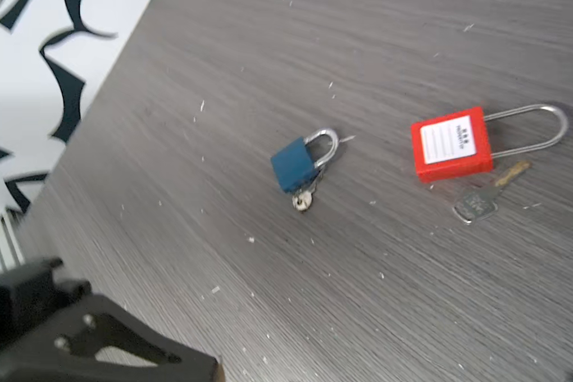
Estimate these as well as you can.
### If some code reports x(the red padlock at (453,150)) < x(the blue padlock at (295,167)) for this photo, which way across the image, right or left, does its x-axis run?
left

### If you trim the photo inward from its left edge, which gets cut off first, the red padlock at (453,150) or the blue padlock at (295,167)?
the blue padlock

